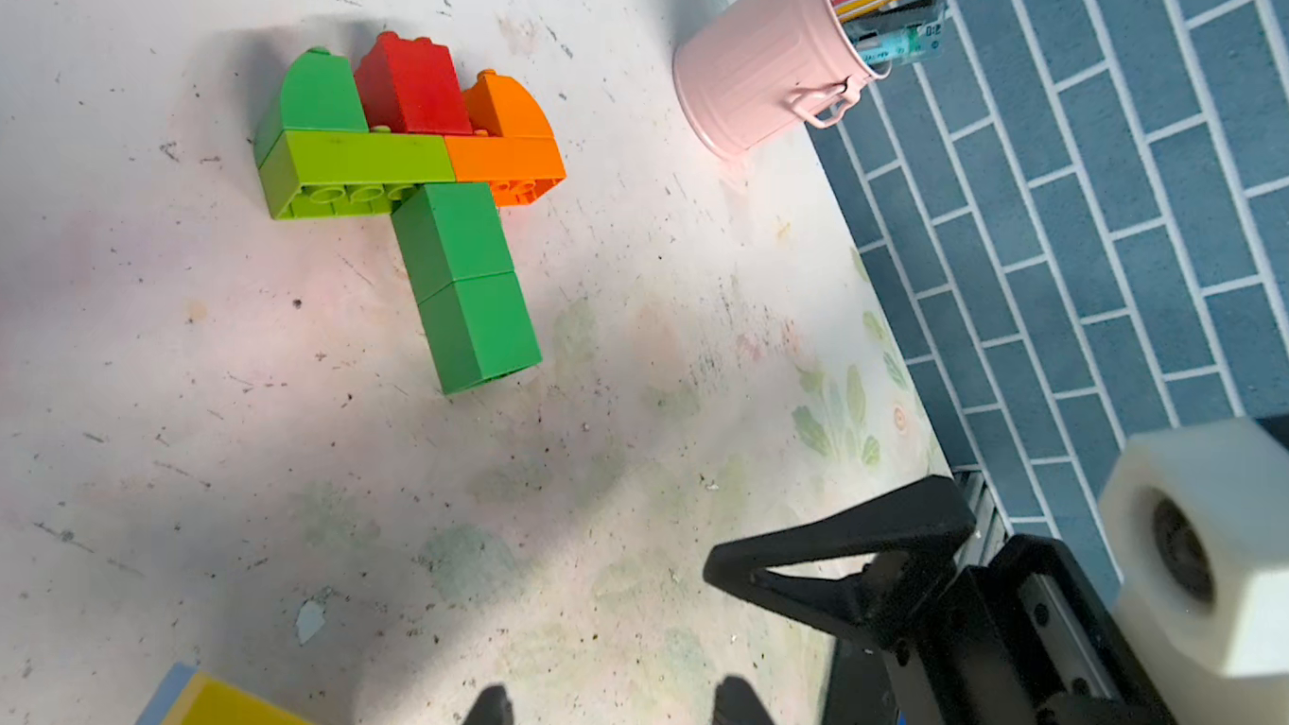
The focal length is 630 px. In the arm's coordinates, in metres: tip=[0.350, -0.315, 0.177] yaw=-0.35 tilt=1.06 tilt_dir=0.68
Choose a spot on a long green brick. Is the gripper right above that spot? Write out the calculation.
Long green brick: at (449, 223)
Going straight down, the gripper lands at: (270, 643)
Offset right in the picture ~ 0.030 m
Offset up in the picture ~ 0.144 m
Picture right, in the arm's axes = (cos(yaw), sin(yaw)) = (cos(-0.35), sin(-0.35)) = (0.939, -0.343)
Picture up, in the arm's axes = (-sin(yaw), cos(yaw)) = (0.343, 0.939)
Move = offset right * picture right + offset up * picture up = 0.030 * (0.939, -0.343) + 0.144 * (0.343, 0.939) = (0.078, 0.125) m
Target = tip + move = (0.350, -0.315) + (0.078, 0.125) = (0.428, -0.190) m
Distance to move = sqrt(0.078**2 + 0.125**2) = 0.147 m
Lined up (within 0.02 m)? 0.147 >= 0.02, so no
